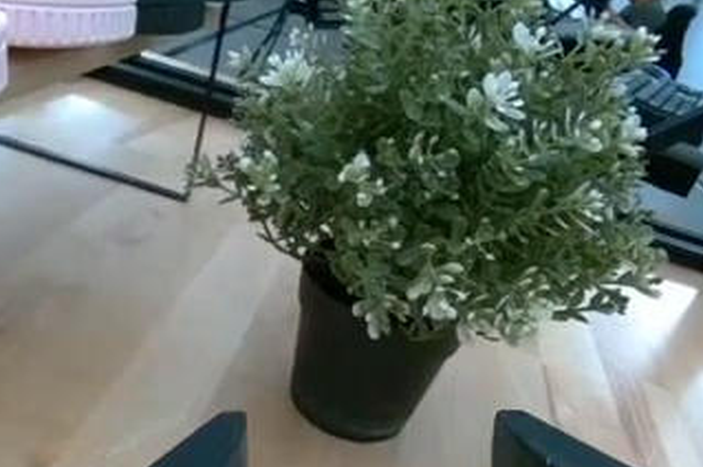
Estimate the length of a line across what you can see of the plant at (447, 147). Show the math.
True size ≈ 16.6 cm
Endpoints: (243, 147), (640, 147)
Size in the image = 640 - 243 = 397 px
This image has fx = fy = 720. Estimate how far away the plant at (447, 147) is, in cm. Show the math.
Distance from the camera = focal length * true size / size in the image = 720 * 16.6 / 397 = 30.1 cm
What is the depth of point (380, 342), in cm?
34.0
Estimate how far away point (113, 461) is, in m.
0.324
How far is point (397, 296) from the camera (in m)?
0.292
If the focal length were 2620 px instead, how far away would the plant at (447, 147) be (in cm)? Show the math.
Distance from the camera = focal length * true size / size in the image = 2620 * 16.6 / 397 = 109.6 cm
